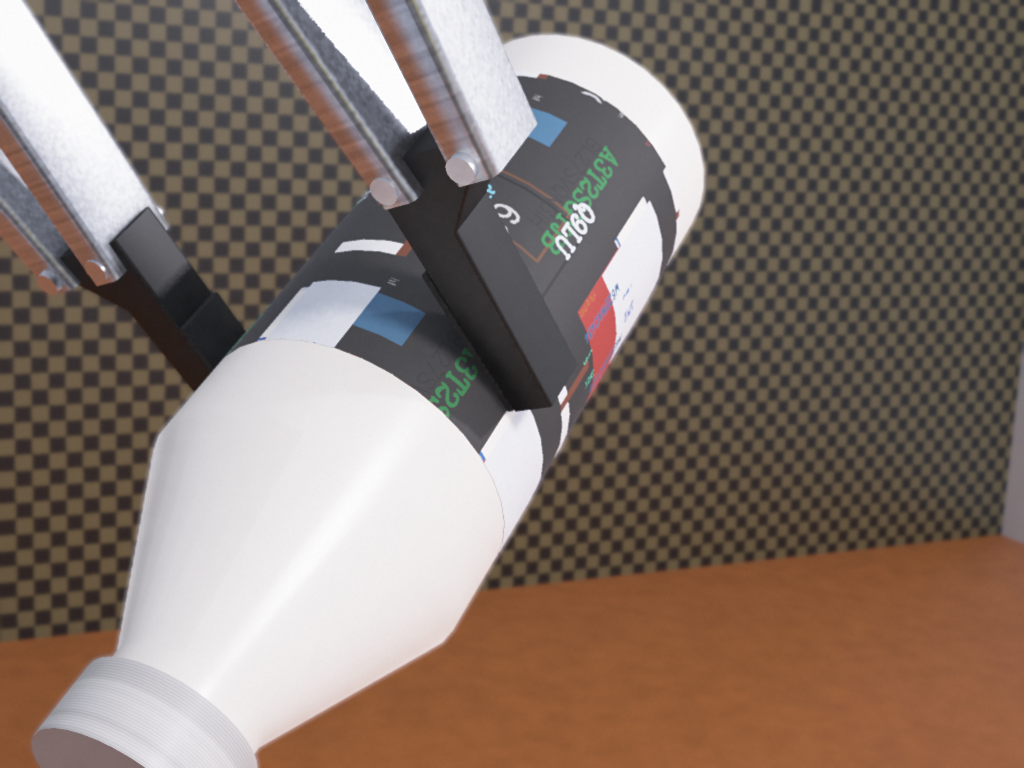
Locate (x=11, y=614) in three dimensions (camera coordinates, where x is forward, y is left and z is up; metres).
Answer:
(2.896, 1.005, -0.463)

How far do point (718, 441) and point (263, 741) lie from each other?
133.41 inches

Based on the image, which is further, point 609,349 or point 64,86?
point 609,349

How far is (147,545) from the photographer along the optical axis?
22.2 centimetres

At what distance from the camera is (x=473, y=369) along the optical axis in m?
0.236

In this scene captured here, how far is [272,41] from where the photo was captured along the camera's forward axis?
20.3cm

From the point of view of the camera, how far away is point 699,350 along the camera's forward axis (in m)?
3.486

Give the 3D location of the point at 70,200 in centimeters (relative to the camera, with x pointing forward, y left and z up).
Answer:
(24.9, 7.6, 3.2)

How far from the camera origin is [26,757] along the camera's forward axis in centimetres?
240.3

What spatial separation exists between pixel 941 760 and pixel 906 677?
15.39 inches

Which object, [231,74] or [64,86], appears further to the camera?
[231,74]

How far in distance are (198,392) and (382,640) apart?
51 mm

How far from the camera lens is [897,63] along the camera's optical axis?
357.9 cm

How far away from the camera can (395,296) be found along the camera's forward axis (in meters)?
0.239

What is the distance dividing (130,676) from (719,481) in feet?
11.268

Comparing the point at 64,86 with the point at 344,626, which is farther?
the point at 64,86

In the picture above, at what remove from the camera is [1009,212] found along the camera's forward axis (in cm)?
382.6
